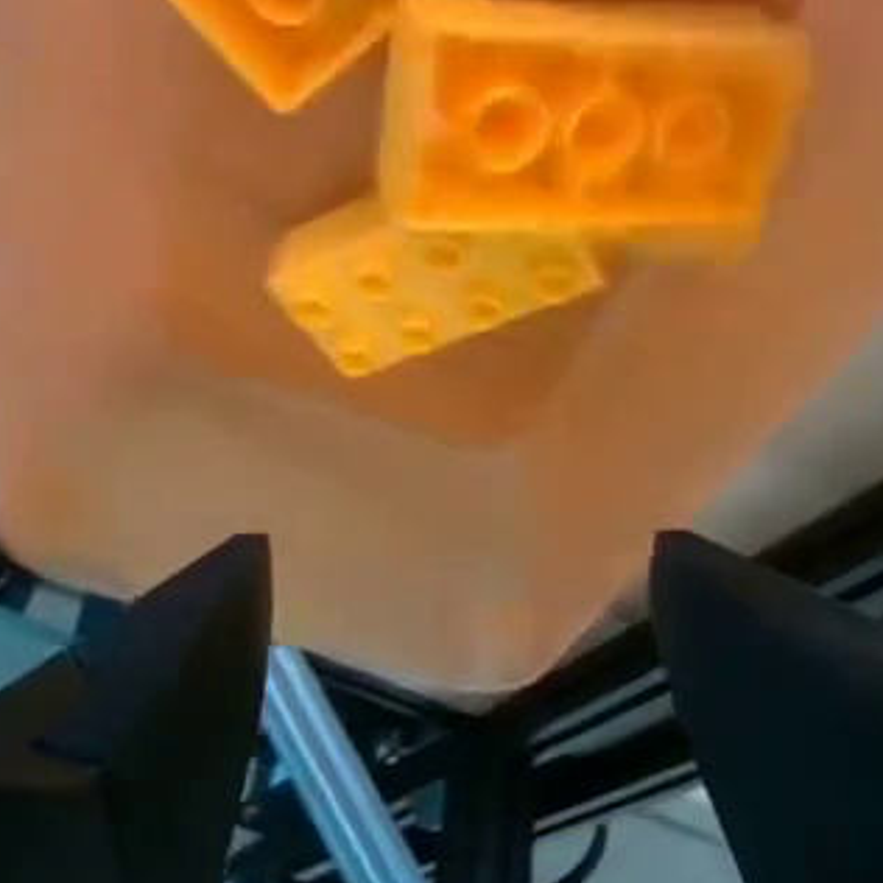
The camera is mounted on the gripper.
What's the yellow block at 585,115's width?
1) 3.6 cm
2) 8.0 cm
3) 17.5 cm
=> 1)
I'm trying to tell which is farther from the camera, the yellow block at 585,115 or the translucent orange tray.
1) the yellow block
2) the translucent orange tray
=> 2)
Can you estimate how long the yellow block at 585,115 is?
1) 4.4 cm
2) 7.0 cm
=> 2)
